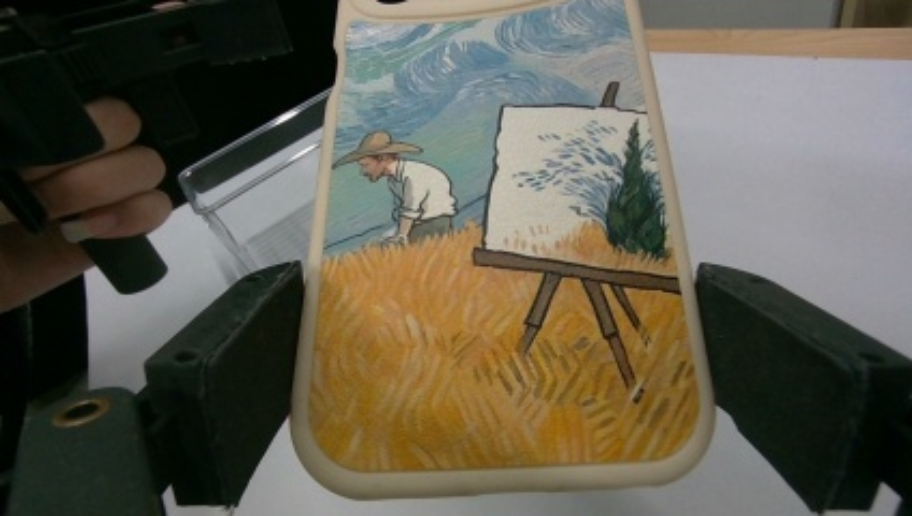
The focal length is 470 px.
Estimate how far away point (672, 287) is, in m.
0.084
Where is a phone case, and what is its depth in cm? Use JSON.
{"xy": [502, 373], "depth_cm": 8.0}
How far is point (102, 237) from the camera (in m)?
0.203
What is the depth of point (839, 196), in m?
0.221
